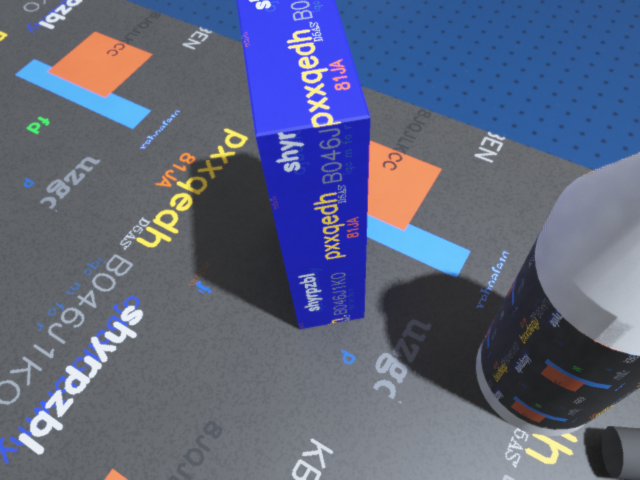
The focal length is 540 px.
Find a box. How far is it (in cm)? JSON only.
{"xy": [311, 150], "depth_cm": 19.7}
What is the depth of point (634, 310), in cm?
17.0
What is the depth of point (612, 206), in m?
0.170
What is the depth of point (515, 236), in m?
0.357
